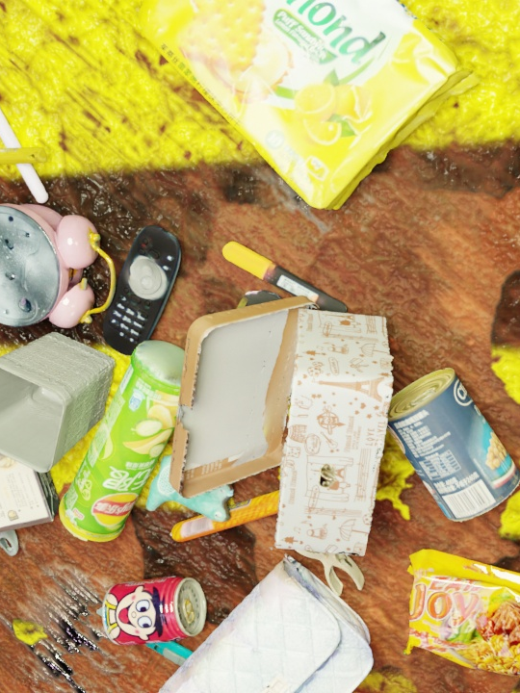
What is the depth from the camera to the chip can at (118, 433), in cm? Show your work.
Edge pixels: (175, 344), (80, 539)
Actual size parallel to the image plane ~ 21.4 cm
Apparent size = sqrt((175 - 80)**2 + (539 - 344)**2) = 217 px
Focal length ~ 880 px
Distance = focal length * actual size / apparent size = 880 * 21.4 / 217 = 86.8 cm
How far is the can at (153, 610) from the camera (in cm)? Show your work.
Edge pixels: (102, 618), (206, 603)
Actual size parallel to the image plane ~ 11.2 cm
Apparent size = sqrt((206 - 102)**2 + (618 - 603)**2) = 105 px
Distance = focal length * actual size / apparent size = 880 * 11.2 / 105 = 93.9 cm
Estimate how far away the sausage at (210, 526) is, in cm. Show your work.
Edge pixels: (170, 535), (278, 501)
Actual size parallel to the image plane ~ 11.4 cm
Apparent size = sqrt((278 - 170)**2 + (535 - 501)**2) = 113 px
Distance = focal length * actual size / apparent size = 880 * 11.4 / 113 = 88.8 cm
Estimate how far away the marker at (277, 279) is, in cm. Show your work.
Edge pixels: (223, 246), (344, 312)
Actual size parallel to the image plane ~ 12.3 cm
Apparent size = sqrt((344 - 223)**2 + (312 - 246)**2) = 138 px
Distance = focal length * actual size / apparent size = 880 * 12.3 / 138 = 78.4 cm
